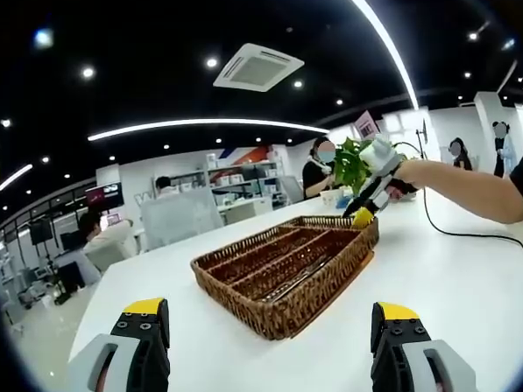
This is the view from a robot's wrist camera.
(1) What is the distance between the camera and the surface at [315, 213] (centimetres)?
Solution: 81.3 cm.
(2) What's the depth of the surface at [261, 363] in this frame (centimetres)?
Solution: 12.2 cm.
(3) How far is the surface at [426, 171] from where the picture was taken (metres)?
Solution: 0.251 m.
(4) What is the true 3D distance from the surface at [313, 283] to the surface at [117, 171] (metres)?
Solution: 5.584 m.
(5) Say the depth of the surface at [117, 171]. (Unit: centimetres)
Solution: 394.8 cm.
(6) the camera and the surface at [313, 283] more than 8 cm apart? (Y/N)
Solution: Y.
